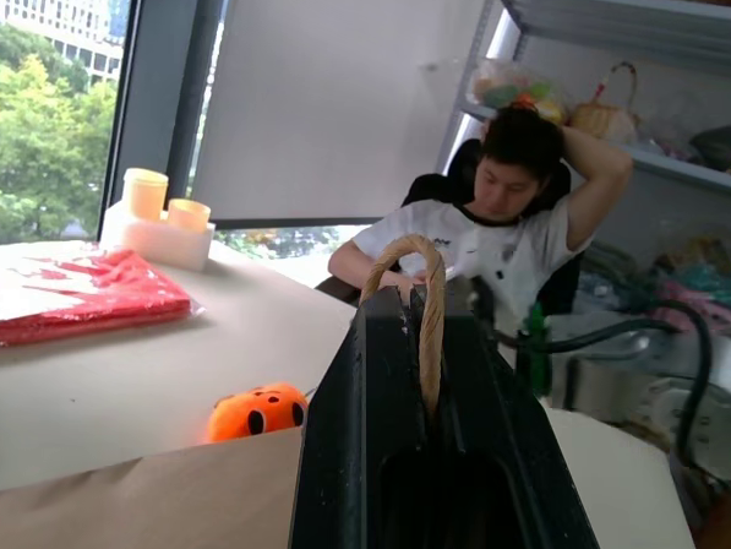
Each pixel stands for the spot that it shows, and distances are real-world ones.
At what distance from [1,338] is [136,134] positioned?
671 millimetres

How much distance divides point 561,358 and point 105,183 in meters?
0.968

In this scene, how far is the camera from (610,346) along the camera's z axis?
1.080 ft

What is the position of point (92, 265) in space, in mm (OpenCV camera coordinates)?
(-316, -10, 556)

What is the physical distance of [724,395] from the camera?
0.283 metres

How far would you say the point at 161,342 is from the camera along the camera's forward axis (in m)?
0.502

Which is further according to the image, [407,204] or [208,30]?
[407,204]

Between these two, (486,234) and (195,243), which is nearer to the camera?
(195,243)

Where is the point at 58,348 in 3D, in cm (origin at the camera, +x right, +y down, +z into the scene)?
(-28.1, 6.8, 43.8)

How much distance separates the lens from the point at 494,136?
93.6cm

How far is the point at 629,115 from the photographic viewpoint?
1.372m

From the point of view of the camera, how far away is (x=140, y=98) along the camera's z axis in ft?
3.143

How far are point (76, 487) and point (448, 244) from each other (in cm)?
89.8

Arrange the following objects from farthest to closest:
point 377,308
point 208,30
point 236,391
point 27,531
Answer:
1. point 208,30
2. point 236,391
3. point 27,531
4. point 377,308

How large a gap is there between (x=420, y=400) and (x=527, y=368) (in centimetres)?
30.3

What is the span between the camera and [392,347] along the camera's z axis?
70 mm

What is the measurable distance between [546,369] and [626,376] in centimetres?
4.9

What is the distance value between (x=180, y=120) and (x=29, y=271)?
543mm

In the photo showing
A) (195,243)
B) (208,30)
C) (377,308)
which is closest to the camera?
(377,308)

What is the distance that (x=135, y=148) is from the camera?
975mm

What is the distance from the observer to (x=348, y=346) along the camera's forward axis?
0.076m

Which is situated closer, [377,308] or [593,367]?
[377,308]

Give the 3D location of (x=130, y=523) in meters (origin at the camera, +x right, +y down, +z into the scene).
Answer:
(-0.139, 0.148, 0.285)
